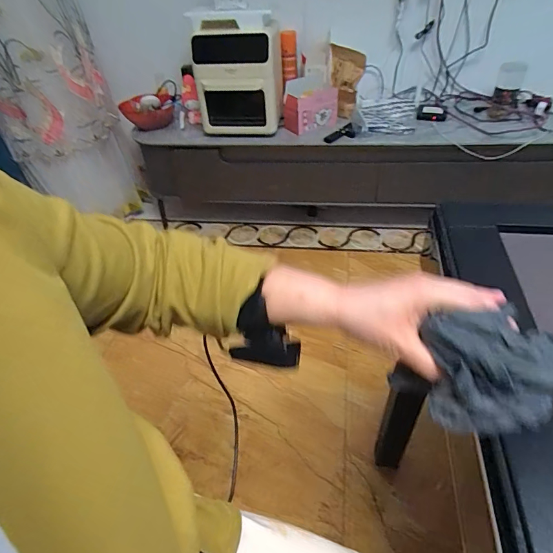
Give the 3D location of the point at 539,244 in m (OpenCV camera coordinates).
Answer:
(0.308, -0.037, 0.462)

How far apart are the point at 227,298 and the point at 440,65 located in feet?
5.410

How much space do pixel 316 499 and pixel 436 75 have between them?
1.607 m

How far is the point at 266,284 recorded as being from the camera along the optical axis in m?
0.361

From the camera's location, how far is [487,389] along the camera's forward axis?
0.285 meters

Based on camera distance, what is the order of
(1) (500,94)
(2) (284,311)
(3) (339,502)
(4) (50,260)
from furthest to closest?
(1) (500,94) > (3) (339,502) > (2) (284,311) > (4) (50,260)

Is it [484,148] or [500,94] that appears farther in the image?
[500,94]

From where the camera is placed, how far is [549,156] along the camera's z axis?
4.468ft

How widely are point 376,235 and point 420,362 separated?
1.446 metres

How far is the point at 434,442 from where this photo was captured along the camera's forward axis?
1131 millimetres

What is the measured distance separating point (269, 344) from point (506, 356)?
20.5 cm

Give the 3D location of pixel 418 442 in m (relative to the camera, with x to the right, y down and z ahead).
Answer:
(0.401, 0.468, 1.114)

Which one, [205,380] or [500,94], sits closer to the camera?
[205,380]

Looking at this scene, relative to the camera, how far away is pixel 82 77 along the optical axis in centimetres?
149.5

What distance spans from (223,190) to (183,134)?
0.926 feet

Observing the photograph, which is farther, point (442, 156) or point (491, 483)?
point (442, 156)

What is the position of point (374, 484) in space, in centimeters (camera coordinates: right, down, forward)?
(24.4, 51.8, 98.1)

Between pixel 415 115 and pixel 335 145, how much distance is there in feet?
1.108

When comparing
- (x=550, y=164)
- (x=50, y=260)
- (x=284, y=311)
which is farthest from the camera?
(x=550, y=164)

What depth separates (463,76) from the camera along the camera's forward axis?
1597 millimetres

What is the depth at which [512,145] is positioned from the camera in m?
1.366

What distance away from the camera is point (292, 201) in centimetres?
160.0

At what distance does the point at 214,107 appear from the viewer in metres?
1.469
